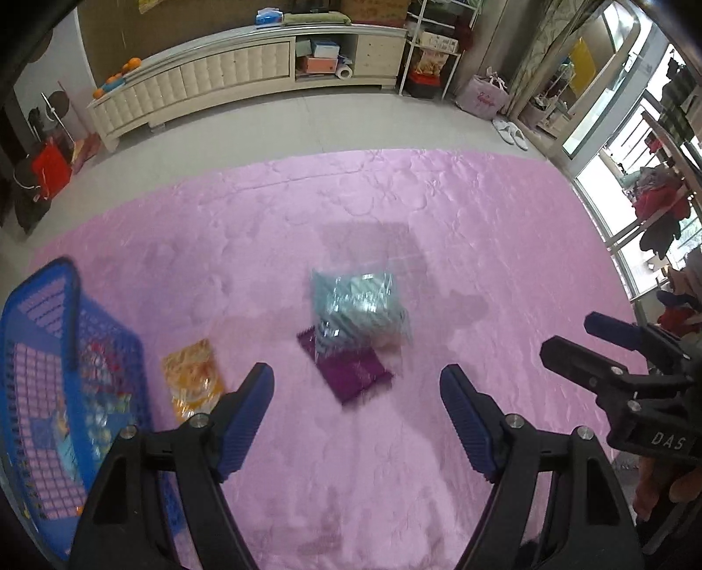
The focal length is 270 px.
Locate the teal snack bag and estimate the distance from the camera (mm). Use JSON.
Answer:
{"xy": [358, 309], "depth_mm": 215}

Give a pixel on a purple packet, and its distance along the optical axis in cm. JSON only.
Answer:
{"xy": [353, 375], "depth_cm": 22.2}

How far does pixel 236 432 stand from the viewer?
0.240ft

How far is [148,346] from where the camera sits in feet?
0.69

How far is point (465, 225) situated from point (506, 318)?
12.7cm

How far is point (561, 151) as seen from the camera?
3.834 ft

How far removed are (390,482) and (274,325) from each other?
179 mm

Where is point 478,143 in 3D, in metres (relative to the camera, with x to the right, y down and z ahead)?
(0.650, -0.795, 1.149)

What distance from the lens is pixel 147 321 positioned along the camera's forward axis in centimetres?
22.0

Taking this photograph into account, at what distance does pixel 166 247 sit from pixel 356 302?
23.3 centimetres

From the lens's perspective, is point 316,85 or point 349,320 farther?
point 316,85

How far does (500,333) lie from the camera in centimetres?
26.1

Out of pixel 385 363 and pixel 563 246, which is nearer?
pixel 385 363

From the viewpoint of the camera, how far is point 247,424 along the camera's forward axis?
8.2 centimetres

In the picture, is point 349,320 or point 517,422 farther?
point 349,320

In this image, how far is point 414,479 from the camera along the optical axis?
19.7 centimetres

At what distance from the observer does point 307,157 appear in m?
0.33

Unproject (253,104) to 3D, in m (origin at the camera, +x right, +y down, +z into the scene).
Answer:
(-0.527, -0.982, 1.062)

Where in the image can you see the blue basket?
(40, 373)

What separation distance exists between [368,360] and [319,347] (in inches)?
1.75
